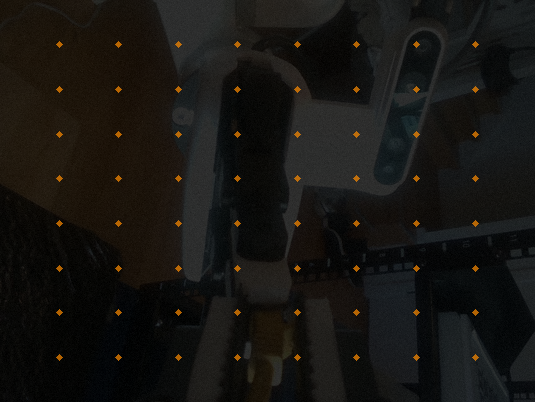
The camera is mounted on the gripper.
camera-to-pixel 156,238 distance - 2.03 m
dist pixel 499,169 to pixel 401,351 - 1.97 m
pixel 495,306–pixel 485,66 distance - 3.76 m
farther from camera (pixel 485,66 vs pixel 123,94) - pixel 485,66
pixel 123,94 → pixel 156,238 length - 0.58 m
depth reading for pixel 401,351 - 2.75 m
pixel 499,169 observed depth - 4.01 m
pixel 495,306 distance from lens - 0.58 m
